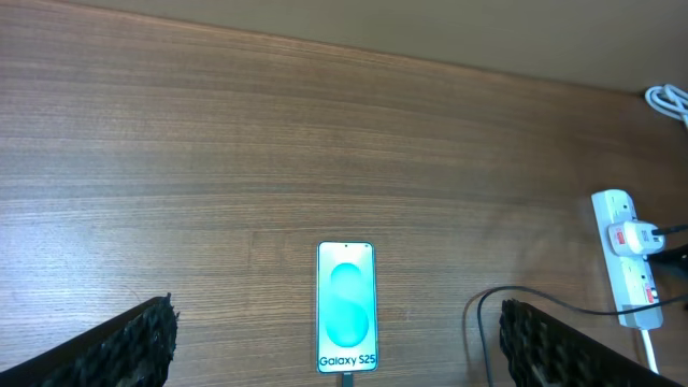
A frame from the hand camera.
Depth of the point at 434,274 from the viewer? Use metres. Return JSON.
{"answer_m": 0.455}
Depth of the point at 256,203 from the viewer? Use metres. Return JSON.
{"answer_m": 0.422}
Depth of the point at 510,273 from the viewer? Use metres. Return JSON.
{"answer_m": 0.484}
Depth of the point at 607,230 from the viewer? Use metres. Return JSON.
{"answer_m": 0.525}
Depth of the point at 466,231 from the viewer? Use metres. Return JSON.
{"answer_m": 0.486}
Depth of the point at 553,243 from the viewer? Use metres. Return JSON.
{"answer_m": 0.519}
